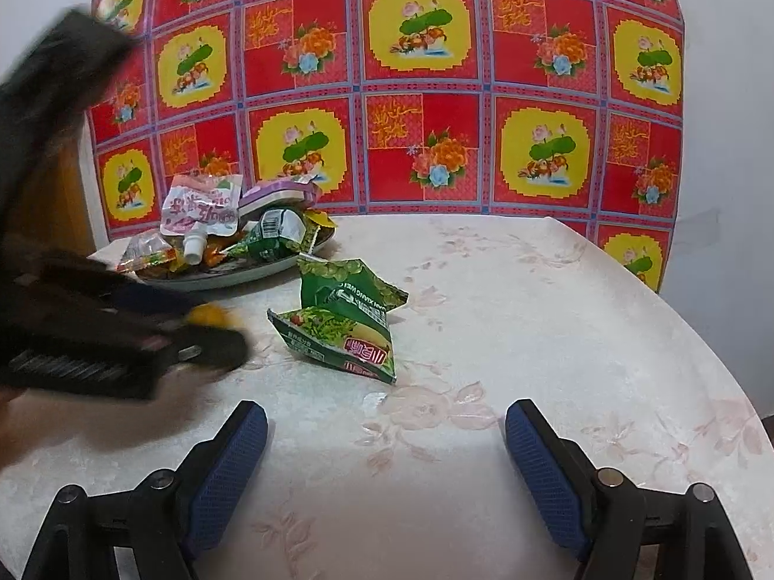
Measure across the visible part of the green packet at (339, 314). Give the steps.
True span ≈ 4.9 cm
Opposite edges: (326, 363), (355, 259)
Span in pixels = sqrt((355 - 326)^2 + (363 - 259)^2) = 108 px
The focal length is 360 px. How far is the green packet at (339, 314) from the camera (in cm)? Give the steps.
Depth = focal length * true span / span in pixels = 360 * 4.9 / 108 = 16.3 cm
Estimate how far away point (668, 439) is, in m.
0.099
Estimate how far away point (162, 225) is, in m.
0.251
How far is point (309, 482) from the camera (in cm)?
10.5
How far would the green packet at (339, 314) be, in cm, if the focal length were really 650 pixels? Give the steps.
Depth = focal length * true span / span in pixels = 650 * 4.9 / 108 = 29.5 cm
